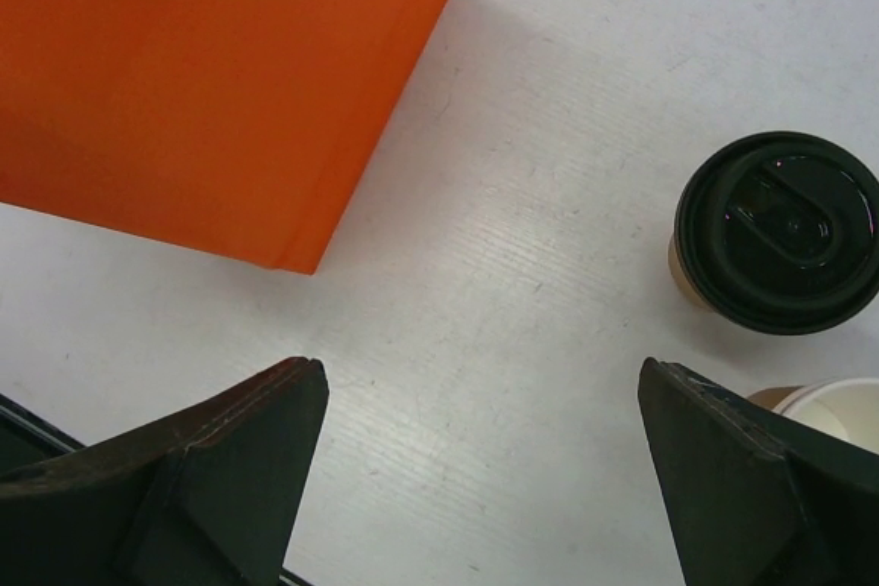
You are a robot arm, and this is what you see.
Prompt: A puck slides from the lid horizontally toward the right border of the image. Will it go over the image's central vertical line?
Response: no

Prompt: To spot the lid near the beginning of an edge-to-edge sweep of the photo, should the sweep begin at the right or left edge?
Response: right

